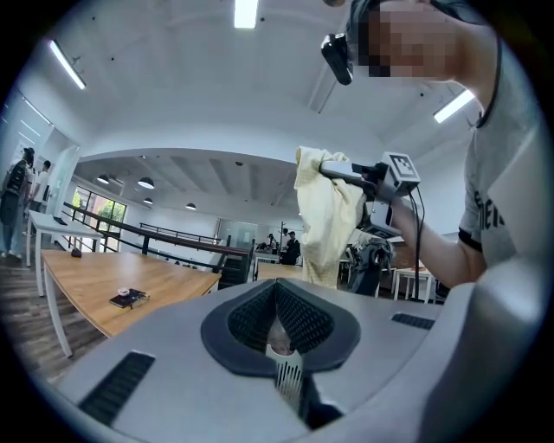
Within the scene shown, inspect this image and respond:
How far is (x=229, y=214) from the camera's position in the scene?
4944mm

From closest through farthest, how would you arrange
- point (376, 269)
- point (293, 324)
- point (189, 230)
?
point (293, 324) < point (376, 269) < point (189, 230)

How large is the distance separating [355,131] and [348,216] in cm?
268.7

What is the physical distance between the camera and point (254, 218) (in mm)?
5066

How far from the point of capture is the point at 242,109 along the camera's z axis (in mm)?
1621

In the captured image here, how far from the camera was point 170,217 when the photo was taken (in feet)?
15.294

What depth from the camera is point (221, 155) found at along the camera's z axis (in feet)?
5.023

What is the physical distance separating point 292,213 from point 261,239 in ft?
5.141

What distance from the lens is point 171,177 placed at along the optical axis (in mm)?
4308

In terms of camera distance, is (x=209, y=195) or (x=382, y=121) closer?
(x=382, y=121)

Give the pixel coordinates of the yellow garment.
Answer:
(324, 215)

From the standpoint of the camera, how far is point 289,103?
176.5 cm

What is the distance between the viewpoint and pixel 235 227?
16.353 ft

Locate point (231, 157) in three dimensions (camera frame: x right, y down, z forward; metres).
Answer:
(-0.575, -0.797, 1.583)

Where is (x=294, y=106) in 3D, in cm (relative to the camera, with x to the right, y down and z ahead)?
(32.5, -186.0, 177.1)

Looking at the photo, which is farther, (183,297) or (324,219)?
(183,297)

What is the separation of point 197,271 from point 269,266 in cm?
115.5

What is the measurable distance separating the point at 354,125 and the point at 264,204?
395.1cm
